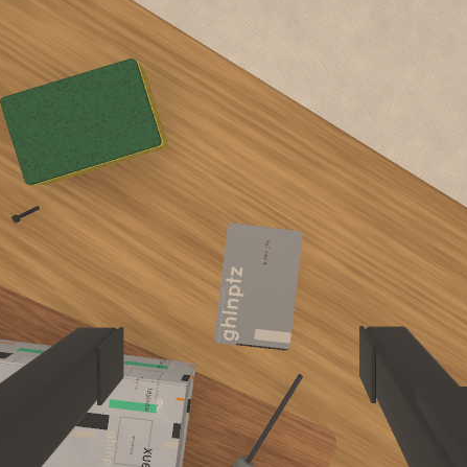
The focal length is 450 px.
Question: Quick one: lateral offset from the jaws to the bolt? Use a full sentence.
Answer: To be in line with the bolt, the fingertips should slide 166 mm to the left.

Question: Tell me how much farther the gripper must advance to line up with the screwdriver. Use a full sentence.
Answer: Along the tool axis, the screwdriver sits beyond the tool tip by 176 mm.

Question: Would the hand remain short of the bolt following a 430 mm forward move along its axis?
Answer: No

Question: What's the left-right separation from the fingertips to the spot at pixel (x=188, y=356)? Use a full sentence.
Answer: The left/right displacement of the spot at pixel (x=188, y=356) relative to the tool tip is 52 mm to the left.

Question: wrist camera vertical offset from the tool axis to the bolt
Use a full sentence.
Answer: Measured in the wrist cam image, the bolt's vertical distance from the end effector's aim line is 30 mm up.

